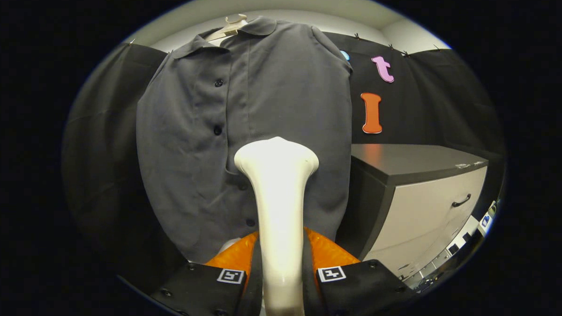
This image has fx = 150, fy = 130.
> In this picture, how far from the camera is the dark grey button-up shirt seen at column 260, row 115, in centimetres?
23.6 cm.
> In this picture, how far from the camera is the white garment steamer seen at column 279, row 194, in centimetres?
12.3 cm.
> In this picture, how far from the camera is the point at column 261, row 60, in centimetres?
22.8 cm.
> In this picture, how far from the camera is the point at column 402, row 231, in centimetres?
15.9 cm.
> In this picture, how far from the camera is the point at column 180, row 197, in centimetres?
23.9 cm.
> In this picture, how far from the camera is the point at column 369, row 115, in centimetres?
86.8 cm.
